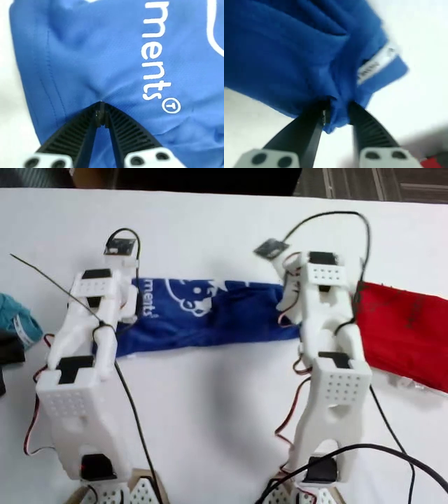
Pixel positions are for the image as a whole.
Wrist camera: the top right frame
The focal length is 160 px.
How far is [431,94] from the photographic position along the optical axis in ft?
0.43

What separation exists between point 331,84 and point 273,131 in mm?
75

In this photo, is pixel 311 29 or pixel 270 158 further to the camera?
pixel 311 29

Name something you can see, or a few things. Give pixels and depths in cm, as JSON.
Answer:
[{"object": "small white label", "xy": [374, 65], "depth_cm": 11.2}]

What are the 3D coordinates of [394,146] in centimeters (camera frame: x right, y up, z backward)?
(3.1, -3.3, -8.2)

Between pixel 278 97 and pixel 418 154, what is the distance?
5.77 inches

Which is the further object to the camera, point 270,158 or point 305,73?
point 305,73

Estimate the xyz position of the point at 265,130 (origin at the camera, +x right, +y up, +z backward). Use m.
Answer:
(-0.063, -0.045, -0.148)

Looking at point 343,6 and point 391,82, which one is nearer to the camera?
point 343,6

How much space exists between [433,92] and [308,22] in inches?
4.45

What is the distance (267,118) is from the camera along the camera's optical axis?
0.14 meters

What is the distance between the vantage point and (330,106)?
0.420ft

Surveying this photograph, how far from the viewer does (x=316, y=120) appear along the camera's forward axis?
4.15 inches

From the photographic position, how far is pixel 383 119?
14.3cm

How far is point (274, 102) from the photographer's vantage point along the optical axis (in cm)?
13.2

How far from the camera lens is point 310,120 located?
105 mm

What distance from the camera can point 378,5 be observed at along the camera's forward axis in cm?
10.5
